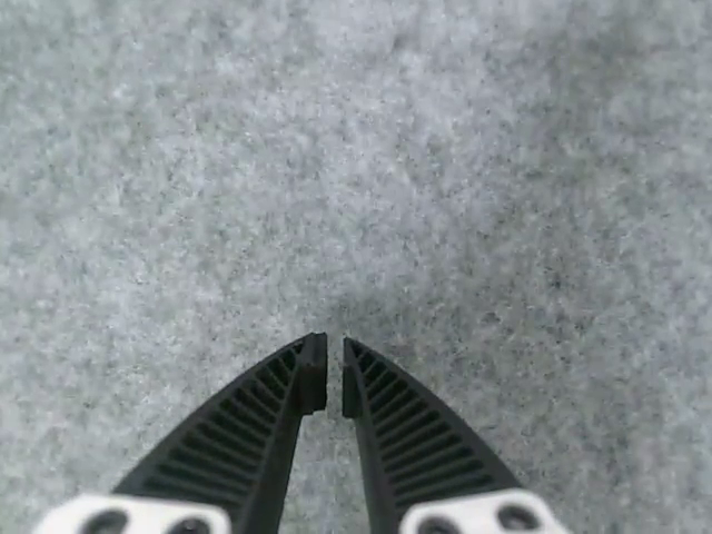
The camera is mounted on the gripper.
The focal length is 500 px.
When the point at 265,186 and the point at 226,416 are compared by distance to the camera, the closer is the point at 226,416.
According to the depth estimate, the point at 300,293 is 14.0 centimetres from the camera.
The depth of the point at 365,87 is 14.5 centimetres.
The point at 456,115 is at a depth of 14.4 centimetres.
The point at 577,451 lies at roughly 13.4 centimetres from the camera.
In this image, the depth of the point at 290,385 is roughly 10.8 centimetres.
